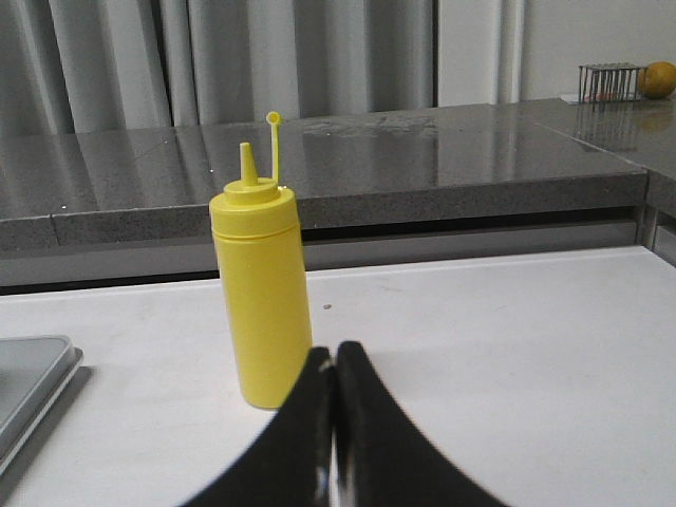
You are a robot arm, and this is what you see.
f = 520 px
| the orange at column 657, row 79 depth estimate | 99 centimeters. |
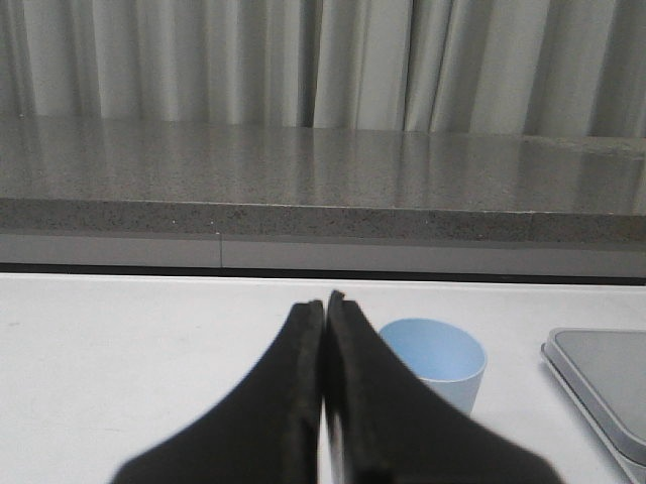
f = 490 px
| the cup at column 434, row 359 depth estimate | 39 centimeters. |
